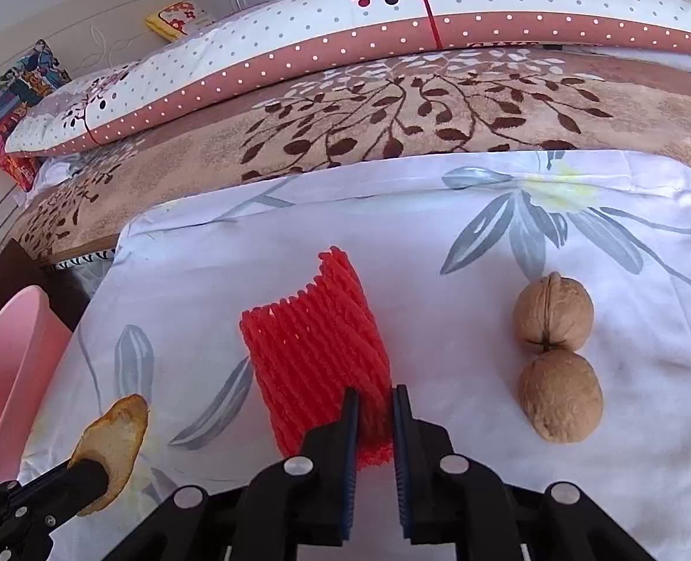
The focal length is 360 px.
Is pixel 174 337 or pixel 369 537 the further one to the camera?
pixel 174 337

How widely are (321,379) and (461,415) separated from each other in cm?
5.9

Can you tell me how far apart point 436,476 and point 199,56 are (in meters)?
0.588

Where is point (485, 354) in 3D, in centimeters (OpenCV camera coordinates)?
(6.1, 3.2, 14.7)

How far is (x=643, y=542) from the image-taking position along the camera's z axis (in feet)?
0.228

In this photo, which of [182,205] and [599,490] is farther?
[182,205]

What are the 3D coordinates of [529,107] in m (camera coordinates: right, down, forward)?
(0.156, -0.156, 0.259)

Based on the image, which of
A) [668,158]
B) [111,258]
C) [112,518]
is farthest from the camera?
[111,258]

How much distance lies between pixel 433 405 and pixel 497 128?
225mm

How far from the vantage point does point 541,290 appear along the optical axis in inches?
5.04

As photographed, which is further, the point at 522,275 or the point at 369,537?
the point at 522,275

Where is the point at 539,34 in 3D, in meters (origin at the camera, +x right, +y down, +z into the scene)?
(0.230, -0.317, 0.322)

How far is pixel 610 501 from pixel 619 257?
12.6 cm

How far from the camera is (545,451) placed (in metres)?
0.110

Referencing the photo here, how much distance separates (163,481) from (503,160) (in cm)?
28.2

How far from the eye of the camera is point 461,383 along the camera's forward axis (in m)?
0.142

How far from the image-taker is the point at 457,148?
0.249 m

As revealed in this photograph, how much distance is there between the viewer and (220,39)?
0.424m

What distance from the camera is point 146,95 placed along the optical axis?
0.475 meters

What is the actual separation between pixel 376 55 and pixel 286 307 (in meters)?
0.396

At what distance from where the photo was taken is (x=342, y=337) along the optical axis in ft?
0.443

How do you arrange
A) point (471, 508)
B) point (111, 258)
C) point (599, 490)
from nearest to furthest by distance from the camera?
point (471, 508) < point (599, 490) < point (111, 258)

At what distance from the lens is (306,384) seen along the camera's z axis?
0.429 feet
